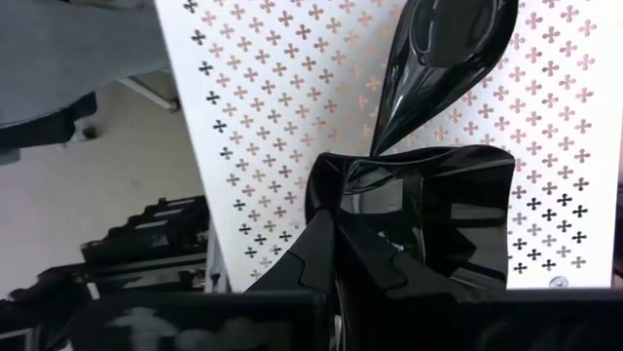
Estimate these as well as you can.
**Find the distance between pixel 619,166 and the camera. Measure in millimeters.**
168 mm

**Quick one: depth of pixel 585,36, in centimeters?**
15.2 cm

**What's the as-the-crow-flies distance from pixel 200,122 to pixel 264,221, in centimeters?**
6.9 cm

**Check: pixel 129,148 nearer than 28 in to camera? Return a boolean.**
false

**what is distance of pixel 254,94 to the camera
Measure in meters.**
0.174 m

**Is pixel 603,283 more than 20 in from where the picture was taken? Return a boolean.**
false

